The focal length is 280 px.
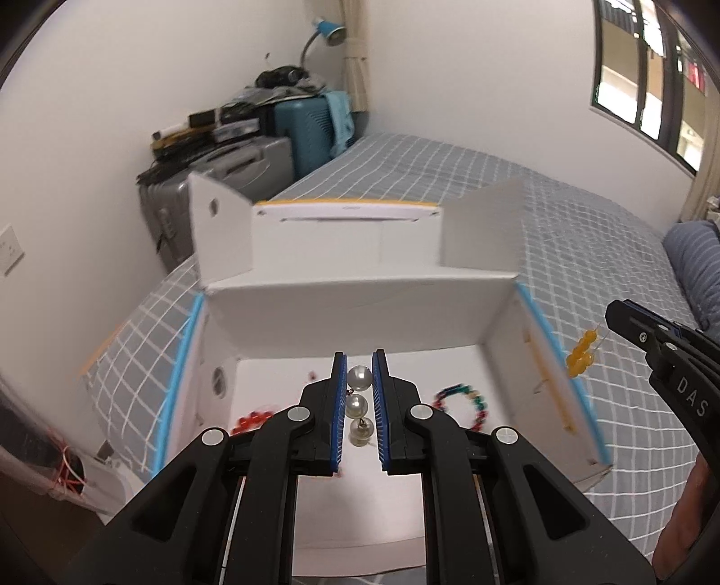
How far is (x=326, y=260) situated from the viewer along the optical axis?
18.60 inches

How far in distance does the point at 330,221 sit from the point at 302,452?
0.436 meters

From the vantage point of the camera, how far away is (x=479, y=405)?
0.919ft

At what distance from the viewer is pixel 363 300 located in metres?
0.272

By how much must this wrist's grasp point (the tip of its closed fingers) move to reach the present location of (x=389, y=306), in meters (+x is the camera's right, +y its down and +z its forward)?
(0.032, -0.024, 0.150)

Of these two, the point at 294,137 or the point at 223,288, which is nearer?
the point at 223,288

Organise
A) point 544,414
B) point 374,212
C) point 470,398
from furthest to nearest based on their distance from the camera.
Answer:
point 374,212
point 470,398
point 544,414

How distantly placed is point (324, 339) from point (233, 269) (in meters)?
0.153

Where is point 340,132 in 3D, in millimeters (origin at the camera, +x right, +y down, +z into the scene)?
(-66, -618, 921)

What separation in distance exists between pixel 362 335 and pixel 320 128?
835 millimetres

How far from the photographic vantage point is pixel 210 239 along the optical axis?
263mm

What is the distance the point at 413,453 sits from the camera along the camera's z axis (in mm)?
64

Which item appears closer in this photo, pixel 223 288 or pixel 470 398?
pixel 223 288

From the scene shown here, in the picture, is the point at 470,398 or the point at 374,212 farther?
the point at 374,212

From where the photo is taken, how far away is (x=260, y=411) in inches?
10.70

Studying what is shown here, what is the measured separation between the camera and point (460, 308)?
11.60 inches

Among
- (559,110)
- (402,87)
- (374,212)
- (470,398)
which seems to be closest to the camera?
(470,398)

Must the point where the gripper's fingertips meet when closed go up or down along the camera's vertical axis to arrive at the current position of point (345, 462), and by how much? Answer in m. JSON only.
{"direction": "down", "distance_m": 0.130}

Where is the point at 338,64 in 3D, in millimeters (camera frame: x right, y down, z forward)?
(-84, -994, 876)

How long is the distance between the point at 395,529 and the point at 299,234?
1.457ft

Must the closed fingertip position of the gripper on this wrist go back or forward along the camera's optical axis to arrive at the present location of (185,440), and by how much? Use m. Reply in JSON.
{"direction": "forward", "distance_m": 0.029}

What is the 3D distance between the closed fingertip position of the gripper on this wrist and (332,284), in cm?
13.4

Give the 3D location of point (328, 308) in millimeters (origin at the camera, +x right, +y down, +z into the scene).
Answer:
(-30, 13, 274)

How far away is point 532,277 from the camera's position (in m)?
0.483

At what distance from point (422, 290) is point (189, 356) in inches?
8.86

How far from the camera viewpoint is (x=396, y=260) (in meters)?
0.486

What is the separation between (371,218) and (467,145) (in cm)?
85.3
